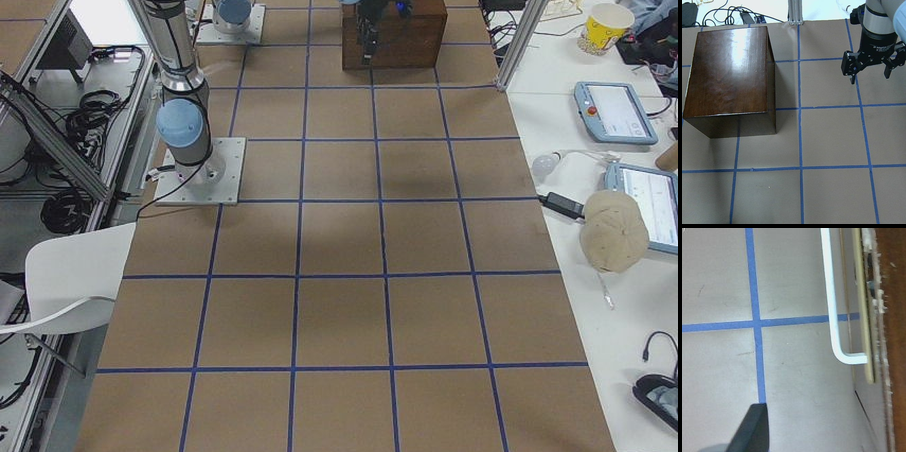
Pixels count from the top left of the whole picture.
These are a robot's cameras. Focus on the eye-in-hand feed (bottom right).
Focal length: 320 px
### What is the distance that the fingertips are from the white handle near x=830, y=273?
The gap from the gripper tips to the white handle near x=830, y=273 is around 150 millimetres.

